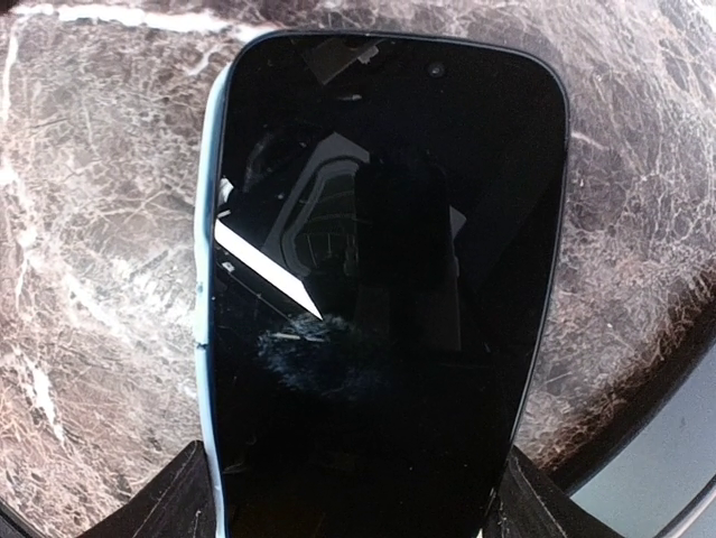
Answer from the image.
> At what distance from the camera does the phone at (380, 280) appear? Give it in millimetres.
83 millimetres
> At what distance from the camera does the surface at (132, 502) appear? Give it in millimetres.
59 millimetres
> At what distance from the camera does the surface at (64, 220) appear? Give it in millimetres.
88 millimetres
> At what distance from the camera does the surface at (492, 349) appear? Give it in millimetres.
86 millimetres
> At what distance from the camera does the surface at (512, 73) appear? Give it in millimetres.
80 millimetres
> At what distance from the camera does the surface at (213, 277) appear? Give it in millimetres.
83 millimetres
